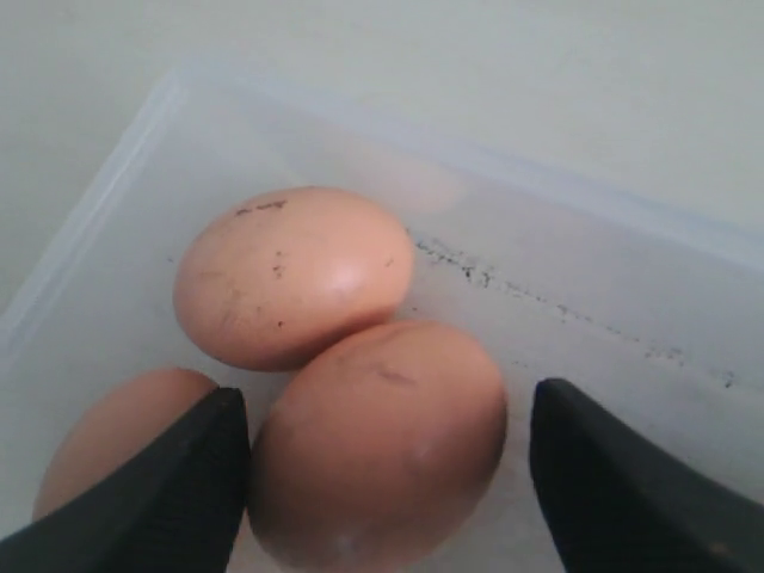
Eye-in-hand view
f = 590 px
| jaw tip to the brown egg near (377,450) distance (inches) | 0.9 |
